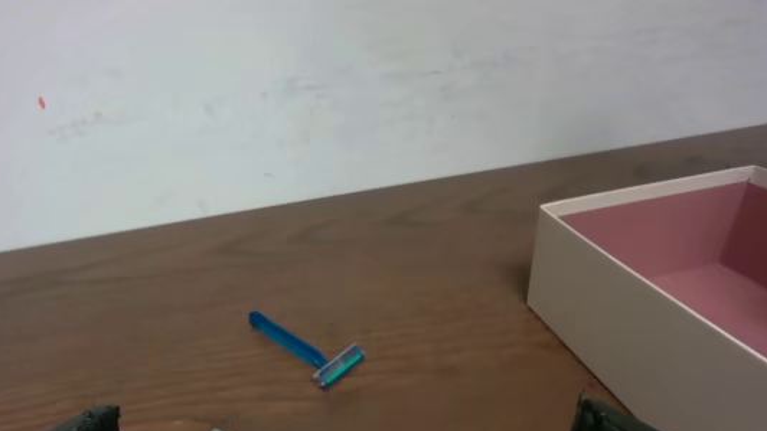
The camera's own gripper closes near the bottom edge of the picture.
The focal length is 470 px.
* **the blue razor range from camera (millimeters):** 337
